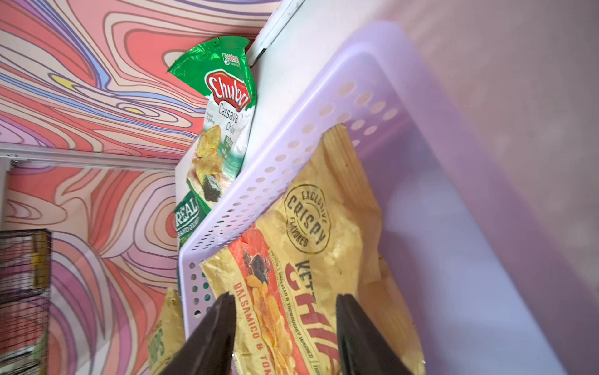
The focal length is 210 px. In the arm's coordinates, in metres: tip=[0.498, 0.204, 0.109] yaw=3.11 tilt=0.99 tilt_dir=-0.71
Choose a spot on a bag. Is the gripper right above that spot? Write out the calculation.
Bag: at (310, 233)
Spot straight below the gripper: (343, 287)
Error right in the picture ≈ -0.029 m
Error up in the picture ≈ 0.025 m
Picture right, in the arm's axes = (cos(yaw), sin(yaw)) = (cos(3.11), sin(3.11)) = (-1.000, 0.032)
Picture up, in the arm's axes = (-sin(yaw), cos(yaw)) = (-0.032, -1.000)
Move = error right × picture right + error up × picture up = -0.029 × (-1.000, 0.032) + 0.025 × (-0.032, -1.000) = (0.028, -0.026) m
Target = tip + move = (0.498, 0.204) + (0.028, -0.026) = (0.526, 0.178) m
Distance to move = √(0.028² + (-0.026)²) = 0.038 m
Lined up (within 0.02 m)? 0.038 ≥ 0.02, so no
